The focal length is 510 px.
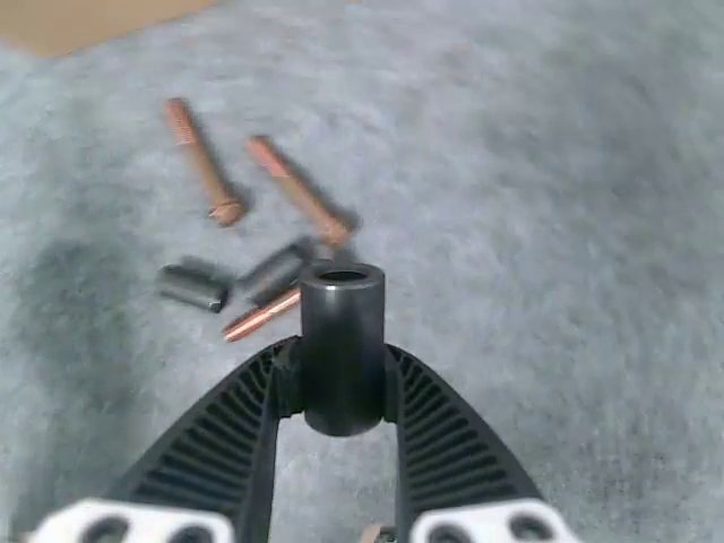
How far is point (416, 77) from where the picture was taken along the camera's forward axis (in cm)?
26.8

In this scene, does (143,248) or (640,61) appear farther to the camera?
(143,248)

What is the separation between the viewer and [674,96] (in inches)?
10.11

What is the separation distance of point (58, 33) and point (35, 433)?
0.220 metres

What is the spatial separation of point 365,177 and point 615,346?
0.157 meters

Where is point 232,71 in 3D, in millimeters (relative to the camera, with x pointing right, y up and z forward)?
(-76, 108, 277)

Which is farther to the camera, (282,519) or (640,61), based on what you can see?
(282,519)

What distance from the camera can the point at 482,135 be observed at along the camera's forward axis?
266 millimetres

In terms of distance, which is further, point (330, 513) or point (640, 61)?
point (330, 513)

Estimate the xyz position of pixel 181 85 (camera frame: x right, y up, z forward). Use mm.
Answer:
(-105, 102, 280)

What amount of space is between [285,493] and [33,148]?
0.239m

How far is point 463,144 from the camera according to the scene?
10.49 inches

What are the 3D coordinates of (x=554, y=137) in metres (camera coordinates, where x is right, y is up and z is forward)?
(0.093, 0.069, 0.262)

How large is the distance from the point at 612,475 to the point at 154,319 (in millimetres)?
259

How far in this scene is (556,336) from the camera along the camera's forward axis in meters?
0.266

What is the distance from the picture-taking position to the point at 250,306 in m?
0.280

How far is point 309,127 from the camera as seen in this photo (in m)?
0.274

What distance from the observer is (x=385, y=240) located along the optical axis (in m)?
0.272

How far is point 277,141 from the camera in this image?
0.903 feet

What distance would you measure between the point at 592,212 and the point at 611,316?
0.178ft

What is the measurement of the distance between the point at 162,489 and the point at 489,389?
215 millimetres
